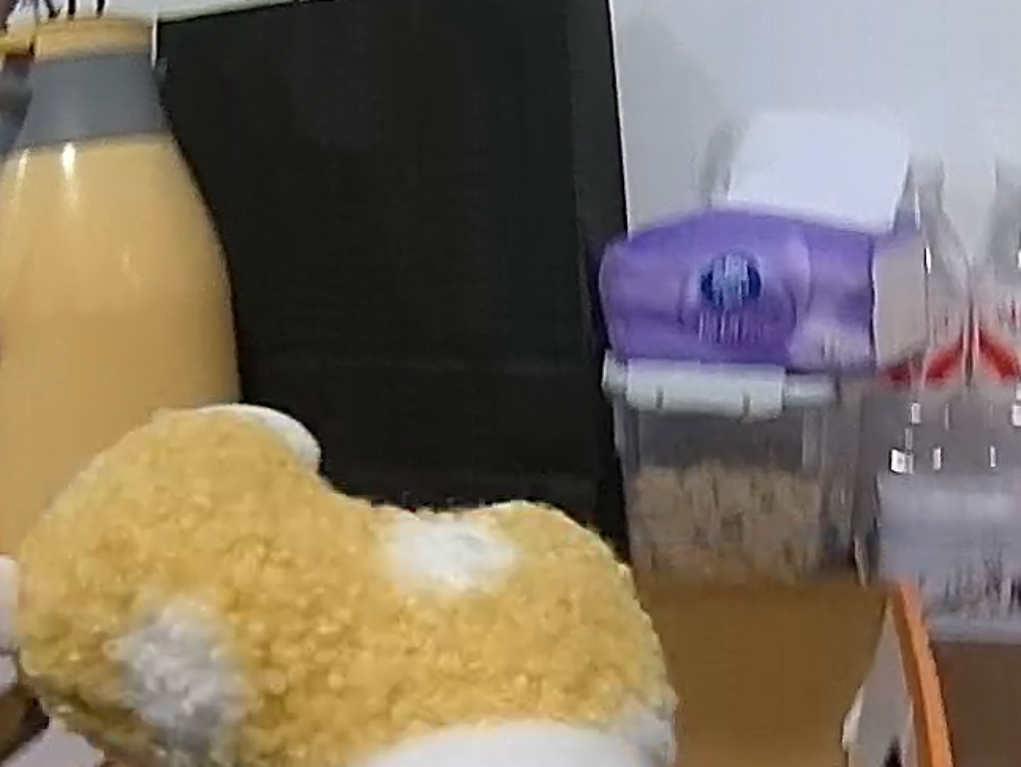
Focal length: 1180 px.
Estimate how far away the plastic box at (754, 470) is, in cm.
58.2
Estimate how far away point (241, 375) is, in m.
0.599
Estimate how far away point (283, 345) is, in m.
0.644
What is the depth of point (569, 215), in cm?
55.9
